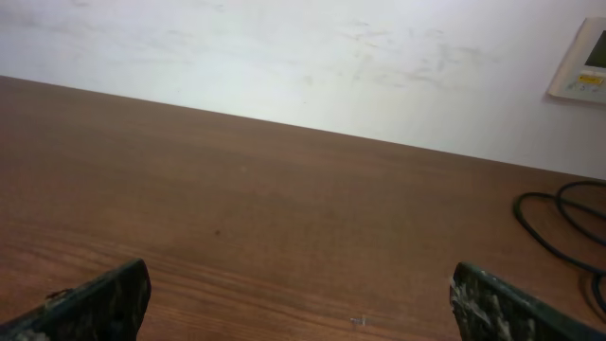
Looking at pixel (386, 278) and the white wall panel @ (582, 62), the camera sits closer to pixel (386, 278).
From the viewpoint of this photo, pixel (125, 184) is 40 cm away.
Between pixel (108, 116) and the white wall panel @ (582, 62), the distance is 82 cm.
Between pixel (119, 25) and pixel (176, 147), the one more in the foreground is pixel (176, 147).
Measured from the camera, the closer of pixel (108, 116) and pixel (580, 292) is pixel (580, 292).
